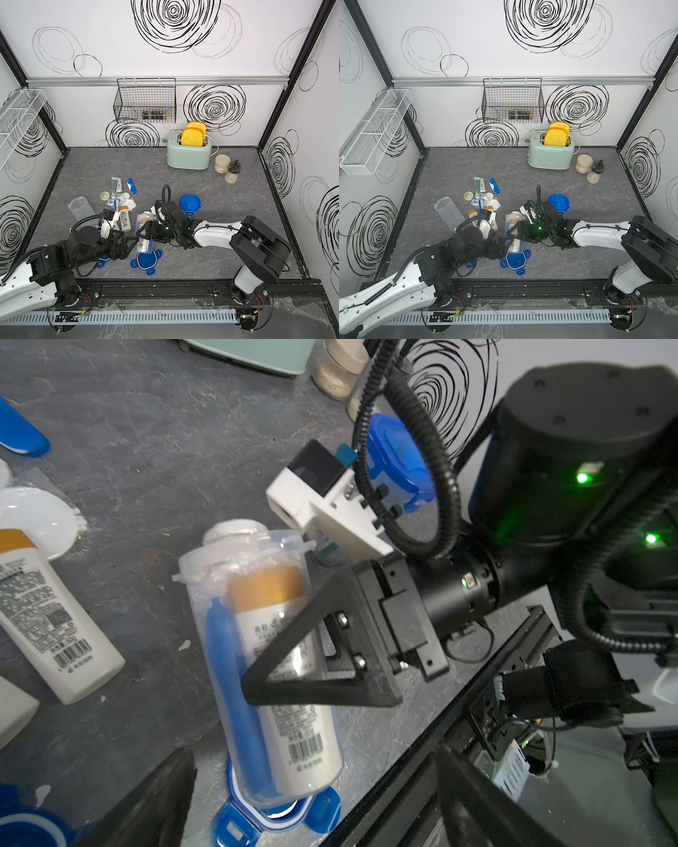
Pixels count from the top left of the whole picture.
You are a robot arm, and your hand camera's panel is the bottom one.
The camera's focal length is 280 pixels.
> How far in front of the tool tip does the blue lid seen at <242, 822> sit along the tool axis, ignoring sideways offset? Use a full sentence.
Projected onto the approach axis, the distance from the fingertips to the blue lid seen at <242, 822> comes to 5.5 centimetres.
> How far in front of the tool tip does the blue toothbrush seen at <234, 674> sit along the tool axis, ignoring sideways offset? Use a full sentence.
Projected onto the approach axis, the distance from the fingertips to the blue toothbrush seen at <234, 674> comes to 6.0 centimetres.
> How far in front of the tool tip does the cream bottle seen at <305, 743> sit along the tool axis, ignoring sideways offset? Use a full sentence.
Projected onto the approach axis, the distance from the fingertips to the cream bottle seen at <305, 743> comes to 4.1 centimetres.
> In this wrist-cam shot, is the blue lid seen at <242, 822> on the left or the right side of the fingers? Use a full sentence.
In this image, the blue lid seen at <242, 822> sits on the gripper's left.
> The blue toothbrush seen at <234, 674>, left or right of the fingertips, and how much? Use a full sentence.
Measured sideways from the fingers, the position of the blue toothbrush seen at <234, 674> is 4.3 centimetres left.
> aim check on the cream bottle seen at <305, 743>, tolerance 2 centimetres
no
